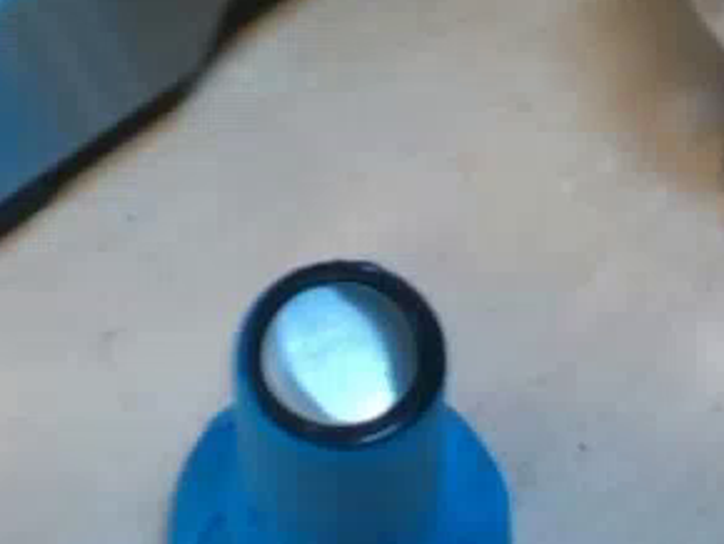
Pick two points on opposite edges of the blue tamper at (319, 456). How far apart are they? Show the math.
Physical size ≈ 4.5 cm
Edges: (188, 456), (490, 456)
Size in pixels = 490 − 188 = 302 px
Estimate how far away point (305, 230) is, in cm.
26.3
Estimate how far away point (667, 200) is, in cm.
26.6
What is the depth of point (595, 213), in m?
0.264
